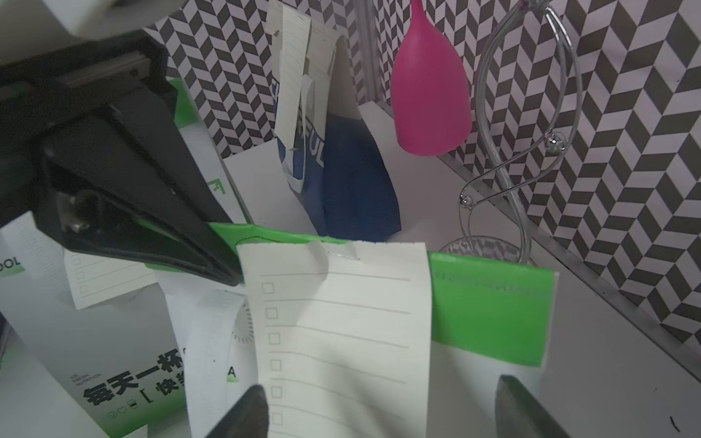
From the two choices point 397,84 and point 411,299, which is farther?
point 397,84

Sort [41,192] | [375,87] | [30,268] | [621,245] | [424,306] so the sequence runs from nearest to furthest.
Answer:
[424,306] < [41,192] < [30,268] < [621,245] < [375,87]

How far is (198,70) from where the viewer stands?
63.0 centimetres

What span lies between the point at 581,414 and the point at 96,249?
41.4cm

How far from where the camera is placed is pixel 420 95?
310 mm

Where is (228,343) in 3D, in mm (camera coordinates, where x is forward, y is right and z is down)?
(157, -57, 55)

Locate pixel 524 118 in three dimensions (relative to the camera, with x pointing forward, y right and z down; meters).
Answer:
(0.431, 0.231, -0.126)

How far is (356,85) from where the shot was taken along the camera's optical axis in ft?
2.515

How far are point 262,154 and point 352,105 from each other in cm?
41.7

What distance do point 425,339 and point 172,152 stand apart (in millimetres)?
120

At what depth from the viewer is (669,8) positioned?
0.855 ft

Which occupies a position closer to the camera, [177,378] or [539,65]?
[177,378]

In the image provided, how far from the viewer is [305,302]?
0.123 metres

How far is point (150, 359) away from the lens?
1.053ft

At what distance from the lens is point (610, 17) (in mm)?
299

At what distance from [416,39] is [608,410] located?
37.6cm

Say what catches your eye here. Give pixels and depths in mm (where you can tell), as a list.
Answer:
- paper bag (493, 311)
- receipt (339, 351): 116 mm

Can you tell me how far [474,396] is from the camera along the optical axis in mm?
103
